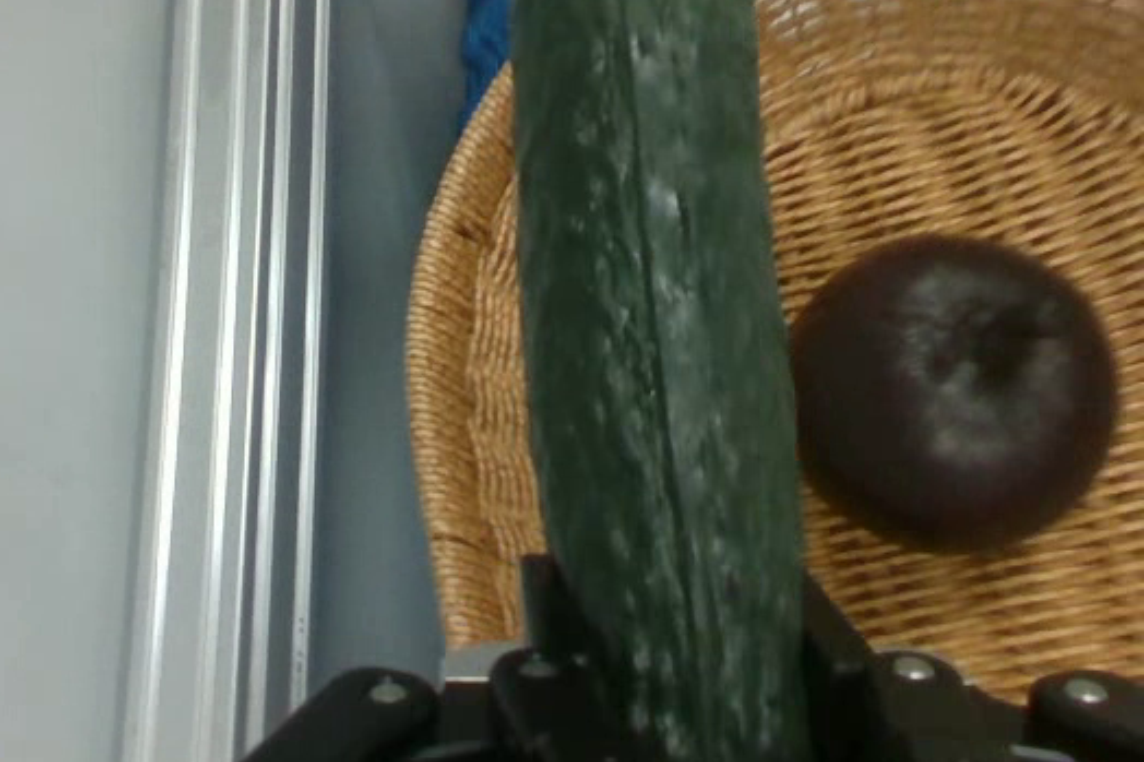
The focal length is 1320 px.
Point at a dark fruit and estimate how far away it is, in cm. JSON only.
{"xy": [955, 387], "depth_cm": 32.0}
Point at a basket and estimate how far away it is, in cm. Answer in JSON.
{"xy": [481, 372], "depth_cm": 40.4}
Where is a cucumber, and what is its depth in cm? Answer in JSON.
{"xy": [656, 326], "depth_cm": 14.9}
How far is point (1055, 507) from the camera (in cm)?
32.1
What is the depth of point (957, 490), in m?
0.318
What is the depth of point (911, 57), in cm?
40.6
